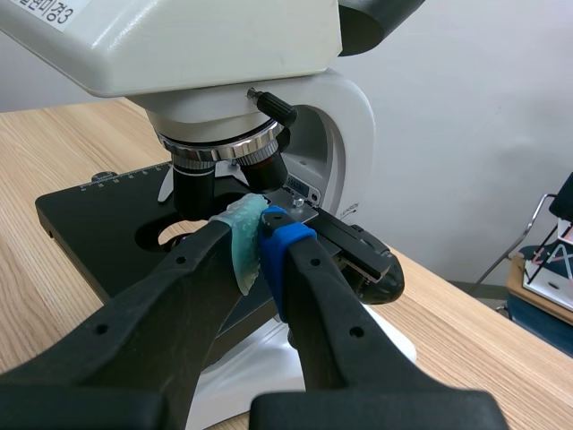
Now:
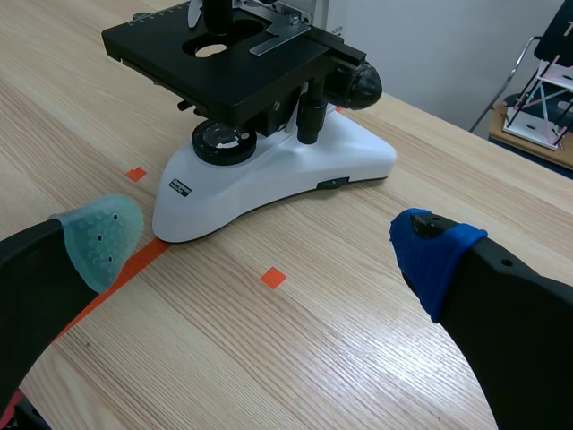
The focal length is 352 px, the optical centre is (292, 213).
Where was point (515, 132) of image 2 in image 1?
[537, 290]
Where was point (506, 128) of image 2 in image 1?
[526, 285]
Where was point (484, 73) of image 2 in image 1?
[497, 220]
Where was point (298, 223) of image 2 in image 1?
out of view
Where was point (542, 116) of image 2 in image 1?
[565, 276]
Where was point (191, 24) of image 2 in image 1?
[160, 198]
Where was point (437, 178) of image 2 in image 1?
[467, 383]
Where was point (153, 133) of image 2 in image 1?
hidden
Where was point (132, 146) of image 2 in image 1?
[89, 297]
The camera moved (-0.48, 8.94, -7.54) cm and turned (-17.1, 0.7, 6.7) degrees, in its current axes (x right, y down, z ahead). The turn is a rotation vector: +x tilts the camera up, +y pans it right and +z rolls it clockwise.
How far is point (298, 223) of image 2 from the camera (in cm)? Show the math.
In image 1: out of view, so can't triangulate
Depth by eye ≈ 40.4 cm
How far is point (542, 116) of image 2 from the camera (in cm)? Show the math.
In image 1: (565, 276)
Lens distortion: too large to triangulate
Depth by eye ≈ 108.6 cm
